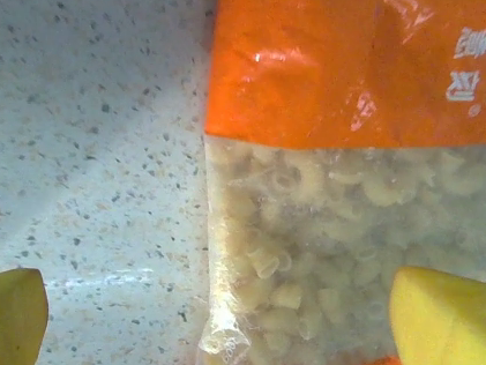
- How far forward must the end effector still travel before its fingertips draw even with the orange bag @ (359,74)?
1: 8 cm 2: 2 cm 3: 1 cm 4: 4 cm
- 1: 8 cm
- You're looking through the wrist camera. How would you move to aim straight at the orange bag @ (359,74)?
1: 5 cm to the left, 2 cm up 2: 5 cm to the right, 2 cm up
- 2: 5 cm to the right, 2 cm up
